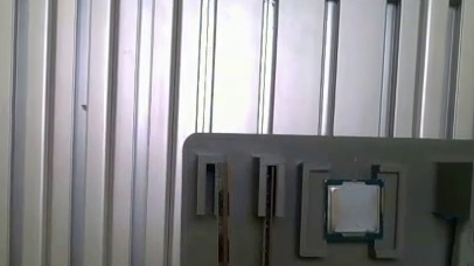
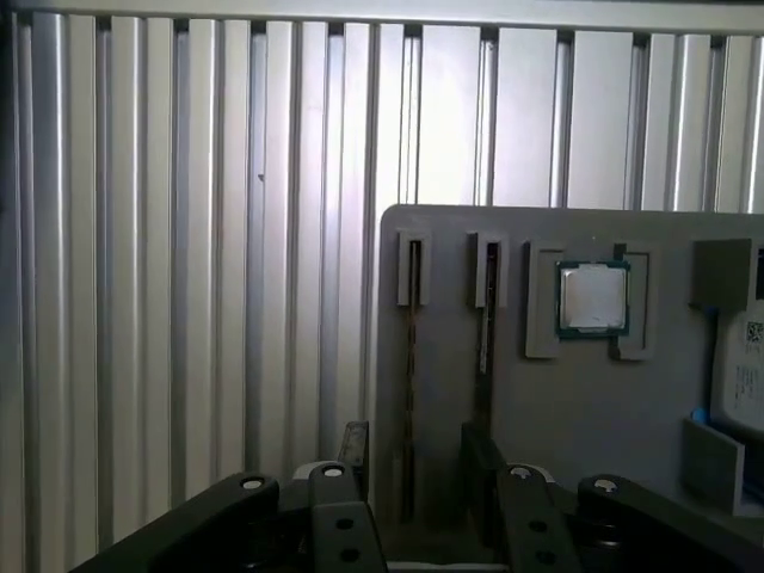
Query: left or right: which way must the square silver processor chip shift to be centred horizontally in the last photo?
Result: left
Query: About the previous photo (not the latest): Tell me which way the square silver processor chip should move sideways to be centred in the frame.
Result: left
